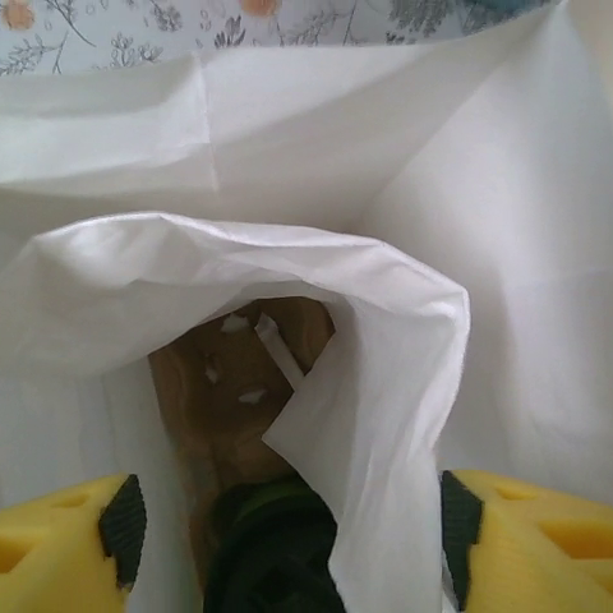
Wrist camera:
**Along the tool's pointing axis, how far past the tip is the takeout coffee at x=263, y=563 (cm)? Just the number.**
6.9

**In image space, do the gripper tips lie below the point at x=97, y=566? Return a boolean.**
False

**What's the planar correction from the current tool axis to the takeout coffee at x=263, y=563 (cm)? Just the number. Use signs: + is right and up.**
(-1.0, -10.9)

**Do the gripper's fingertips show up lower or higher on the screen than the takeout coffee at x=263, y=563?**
Higher

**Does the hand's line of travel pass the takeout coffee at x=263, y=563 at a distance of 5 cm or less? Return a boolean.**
False

